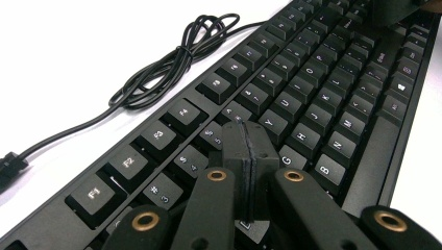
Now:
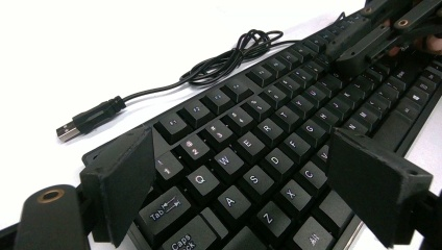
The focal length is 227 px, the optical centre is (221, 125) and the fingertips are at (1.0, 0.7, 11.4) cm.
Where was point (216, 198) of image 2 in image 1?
out of view
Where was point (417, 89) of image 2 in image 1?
[401, 74]
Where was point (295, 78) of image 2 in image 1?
[260, 84]
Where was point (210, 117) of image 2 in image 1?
[148, 170]
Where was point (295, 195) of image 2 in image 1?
out of view
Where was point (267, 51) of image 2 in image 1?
[223, 43]
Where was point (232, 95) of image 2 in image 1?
[179, 126]
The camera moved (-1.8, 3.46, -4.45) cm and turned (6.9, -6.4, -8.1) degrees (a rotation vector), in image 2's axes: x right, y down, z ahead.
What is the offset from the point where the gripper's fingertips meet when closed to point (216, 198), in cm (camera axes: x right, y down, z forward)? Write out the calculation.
Match in image 1: out of view, so can't triangulate
Depth ≈ 12.1 cm
Right of the camera = (x − centre x) × depth ÷ focal length = (216 − 221) × 12.1 ÷ 227 = -0.3 cm
Down from the camera = (y − centre y) × depth ÷ focal length = (198 − 125) × 12.1 ÷ 227 = 3.9 cm
Offset = (right, down, depth) − fingertips = (-0.3, 3.9, 12.1) − (1.0, 0.7, 11.4) = (-1.3, 3.2, 0.7) cm
Is that point where the fingertips would close? no
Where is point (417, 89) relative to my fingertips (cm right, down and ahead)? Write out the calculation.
Match in image 1: (401, 74)
Lens distortion: small
With the camera's turn undone = (401, 74) rotated by (-6.9, 6.4, 8.1) degrees = (448, 128)
Disparity in y = 128 − 89 = 39 px
Pixels from centre = 128 − 125 = 3 px
Depth = (focal length × move down − pixels from centre × move ahead) ÷ disparity = (227 × 3.46 − 3 × (-4.45)) ÷ 39 = (785.42 − (-13.35)) ÷ 39 = 798.77 ÷ 39 = 20.5 cm
Right of the camera ≈ 18.0 cm
Down from the camera ≈ -3.3 cm
Offset = (right, down, depth) − fingertips = (18.0, -3.3, 20.5) − (1.0, 0.7, 11.4) = (17.0, -4.0, 9.1) cm
Is that point where the fingertips would close? no
